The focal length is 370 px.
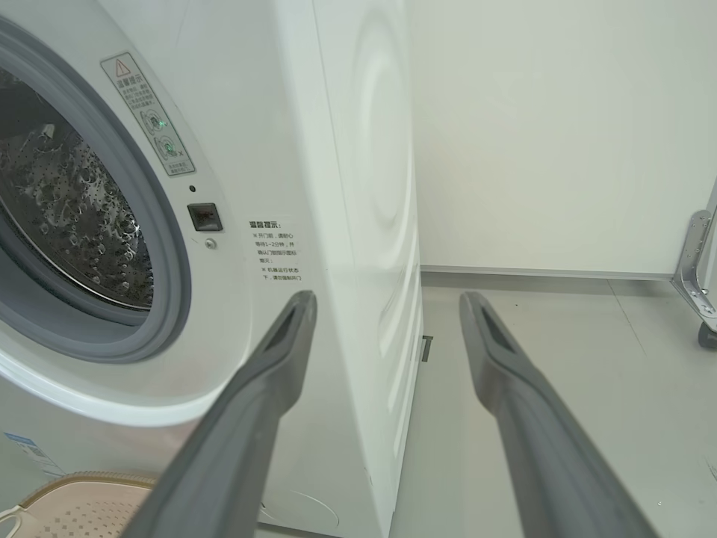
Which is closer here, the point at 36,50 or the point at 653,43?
the point at 36,50

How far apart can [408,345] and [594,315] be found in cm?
54.4

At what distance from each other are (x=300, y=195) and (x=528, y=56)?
70.4 cm

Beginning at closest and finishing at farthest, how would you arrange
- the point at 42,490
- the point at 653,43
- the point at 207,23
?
the point at 207,23 → the point at 42,490 → the point at 653,43

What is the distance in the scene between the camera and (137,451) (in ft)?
1.543

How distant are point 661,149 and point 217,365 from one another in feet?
2.966

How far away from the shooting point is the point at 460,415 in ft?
2.190

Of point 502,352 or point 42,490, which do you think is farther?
point 42,490

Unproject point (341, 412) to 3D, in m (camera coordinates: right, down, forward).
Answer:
(-0.018, 0.135, 0.337)

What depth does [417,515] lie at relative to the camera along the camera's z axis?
1.697 feet

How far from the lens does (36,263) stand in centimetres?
47.9

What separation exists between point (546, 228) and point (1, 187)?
97.9 centimetres

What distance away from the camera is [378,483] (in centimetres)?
41.9

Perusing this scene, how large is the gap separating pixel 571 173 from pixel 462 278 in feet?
1.350

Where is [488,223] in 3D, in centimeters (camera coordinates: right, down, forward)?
(31.4, -11.3, 89.9)

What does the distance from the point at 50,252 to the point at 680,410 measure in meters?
1.040

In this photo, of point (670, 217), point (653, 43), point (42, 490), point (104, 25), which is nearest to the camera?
point (104, 25)

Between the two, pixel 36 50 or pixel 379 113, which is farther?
pixel 379 113

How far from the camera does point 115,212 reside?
0.688 m

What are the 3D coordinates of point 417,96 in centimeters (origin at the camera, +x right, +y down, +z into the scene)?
(12.2, -37.0, 80.9)

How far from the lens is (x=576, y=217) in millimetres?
834

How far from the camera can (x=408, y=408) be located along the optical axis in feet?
2.102

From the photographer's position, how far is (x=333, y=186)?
272 mm
